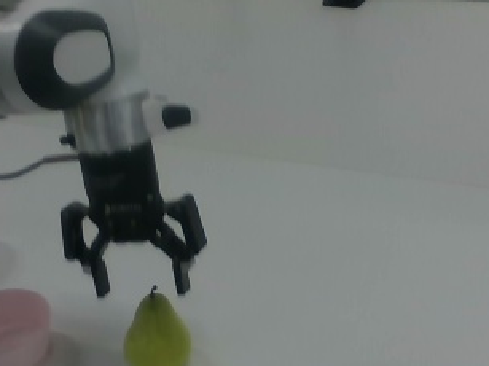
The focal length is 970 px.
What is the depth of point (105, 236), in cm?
98.3
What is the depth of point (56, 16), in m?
0.83
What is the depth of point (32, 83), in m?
0.82
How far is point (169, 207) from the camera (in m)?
0.96
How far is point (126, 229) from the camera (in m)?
0.98
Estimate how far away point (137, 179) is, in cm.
94.3
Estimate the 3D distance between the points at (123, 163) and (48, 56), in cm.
15.3
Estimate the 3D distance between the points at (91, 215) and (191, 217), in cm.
10.5
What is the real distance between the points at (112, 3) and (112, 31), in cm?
2.5
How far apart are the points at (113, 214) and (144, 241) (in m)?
0.04
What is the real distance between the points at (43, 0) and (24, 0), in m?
0.02
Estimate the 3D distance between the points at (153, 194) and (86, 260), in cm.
10.9
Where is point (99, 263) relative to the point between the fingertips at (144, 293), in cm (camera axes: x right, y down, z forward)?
-4.7, -3.1, 0.5
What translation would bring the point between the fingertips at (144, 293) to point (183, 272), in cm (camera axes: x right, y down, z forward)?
4.2, -2.4, -3.2
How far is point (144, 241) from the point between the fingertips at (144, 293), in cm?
6.5
